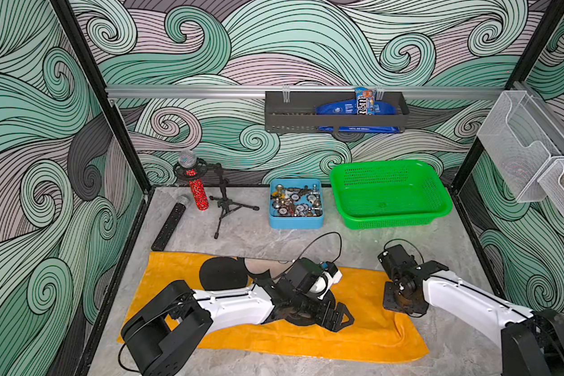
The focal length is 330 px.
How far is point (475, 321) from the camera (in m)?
0.527
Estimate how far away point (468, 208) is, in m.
1.213
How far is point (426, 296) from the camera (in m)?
0.619
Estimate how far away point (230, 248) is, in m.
1.062
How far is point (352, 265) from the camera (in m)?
1.022
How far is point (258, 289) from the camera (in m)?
0.643
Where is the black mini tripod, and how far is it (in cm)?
(226, 205), 109.3 cm
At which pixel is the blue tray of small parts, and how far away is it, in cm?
(297, 203), 117.4 cm
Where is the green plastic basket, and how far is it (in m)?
(408, 194), 1.205 m
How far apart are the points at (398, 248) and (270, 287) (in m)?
0.305
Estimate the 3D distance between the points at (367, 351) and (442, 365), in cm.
18.8
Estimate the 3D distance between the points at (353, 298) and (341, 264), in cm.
12.4
